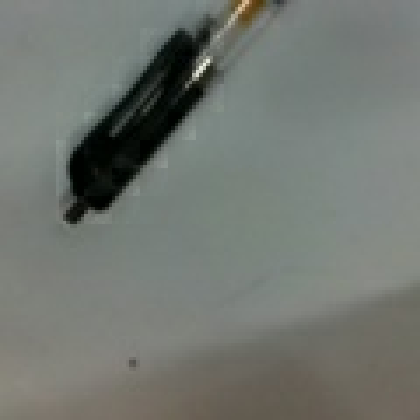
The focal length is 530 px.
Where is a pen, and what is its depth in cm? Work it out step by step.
Position in the image: (134, 134)
Endpoints: (138, 79), (183, 118)
Size in pixels = √((183 − 138)² + (118 − 79)²) = 60 px
Actual size ≈ 1.5 cm
Depth = focal length × actual size ÷ size in pixels = 530 × 1.5 ÷ 60 = 13.2 cm
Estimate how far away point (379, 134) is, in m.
0.14
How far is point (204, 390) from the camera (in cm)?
17.8
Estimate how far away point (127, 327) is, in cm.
16.8
